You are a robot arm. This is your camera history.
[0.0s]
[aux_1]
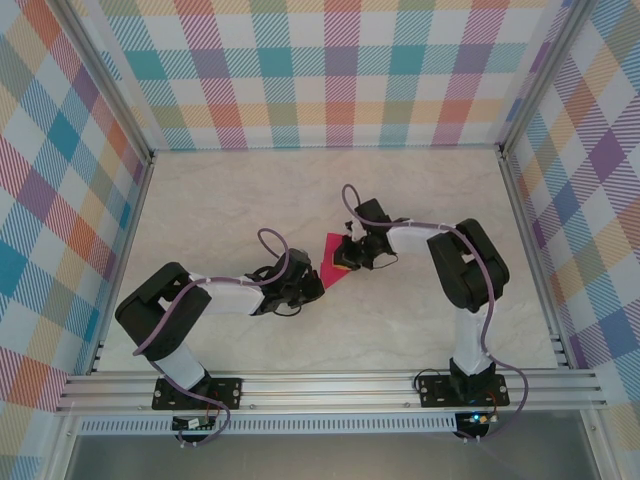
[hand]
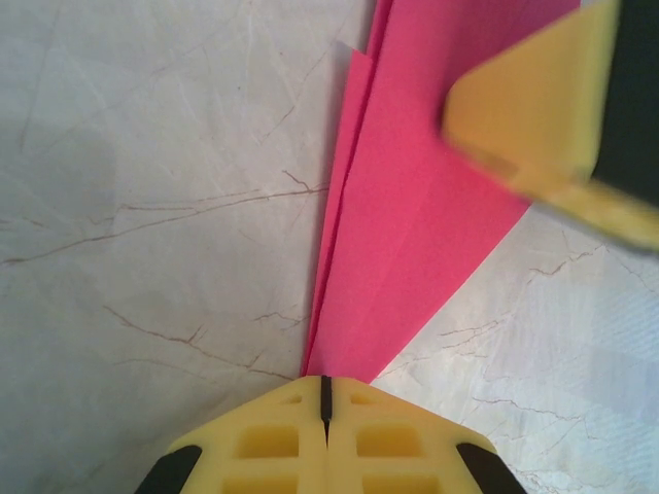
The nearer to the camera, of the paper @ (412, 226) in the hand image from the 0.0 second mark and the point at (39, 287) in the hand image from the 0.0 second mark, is the point at (39, 287) in the hand image from the 0.0 second mark.
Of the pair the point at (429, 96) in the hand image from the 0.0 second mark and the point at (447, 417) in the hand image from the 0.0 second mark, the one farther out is the point at (447, 417) in the hand image from the 0.0 second mark.
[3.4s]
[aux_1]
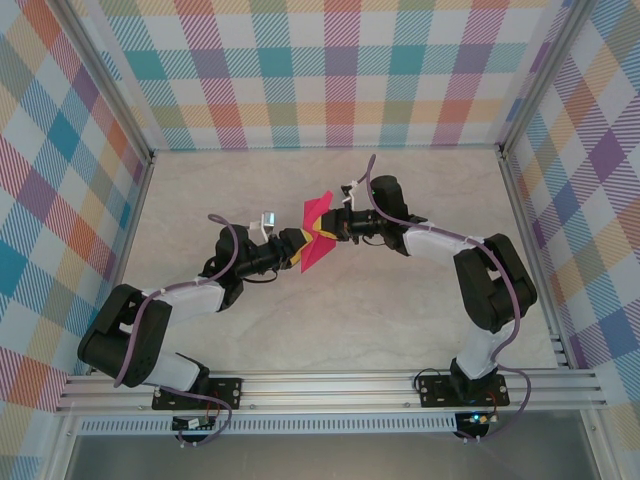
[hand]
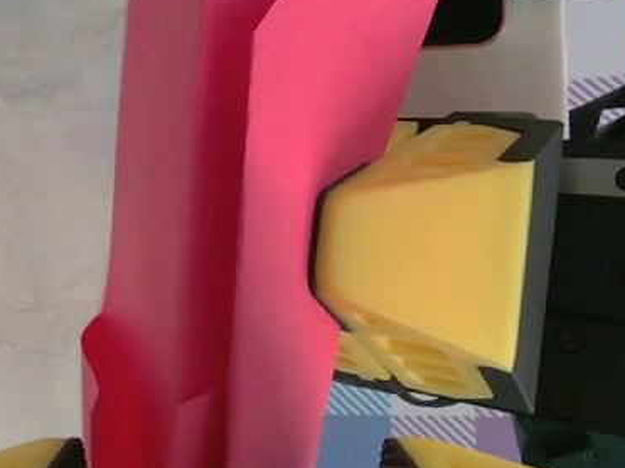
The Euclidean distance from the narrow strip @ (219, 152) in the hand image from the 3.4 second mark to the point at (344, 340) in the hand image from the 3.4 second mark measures 4.7 cm.
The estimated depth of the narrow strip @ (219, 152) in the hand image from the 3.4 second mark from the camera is 7.8 cm.
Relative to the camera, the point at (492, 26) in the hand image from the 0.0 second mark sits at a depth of 11.8 cm.
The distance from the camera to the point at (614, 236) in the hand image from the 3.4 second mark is 16.0 cm.
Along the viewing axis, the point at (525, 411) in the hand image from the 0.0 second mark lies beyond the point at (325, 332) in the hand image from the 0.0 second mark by 6.6 cm.
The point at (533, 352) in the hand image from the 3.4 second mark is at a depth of 12.1 cm.
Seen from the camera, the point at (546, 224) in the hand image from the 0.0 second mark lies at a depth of 15.5 cm.
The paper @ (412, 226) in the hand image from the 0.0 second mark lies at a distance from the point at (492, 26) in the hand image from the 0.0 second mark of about 6.6 cm.
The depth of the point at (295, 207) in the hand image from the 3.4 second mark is 8.8 cm.
